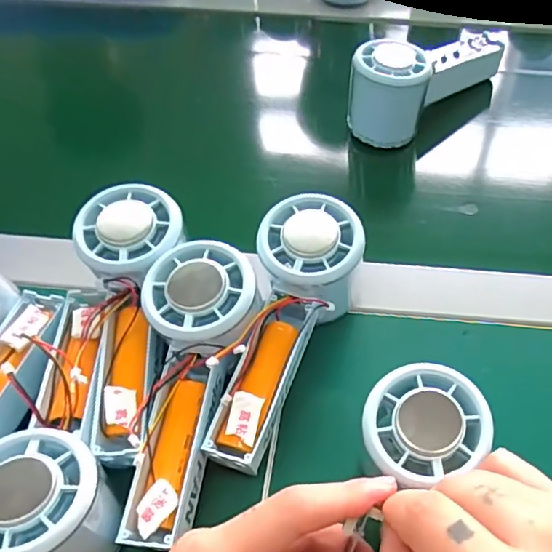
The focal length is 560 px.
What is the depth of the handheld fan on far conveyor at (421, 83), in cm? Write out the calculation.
Endpoints: (350, 68), (498, 68)
Actual span ≈ 11.8 cm
Span in pixels = 498 − 350 = 148 px
Distance = focal length × actual span / span in pixels = 560 × 11.8 / 148 = 44.6 cm
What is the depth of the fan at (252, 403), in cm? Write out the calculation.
Endpoints: (322, 194), (250, 474)
Actual span ≈ 16.1 cm
Span in pixels = √((322 − 250)² + (474 − 194)²) = 289 px
Distance = focal length × actual span / span in pixels = 560 × 16.1 / 289 = 31.2 cm
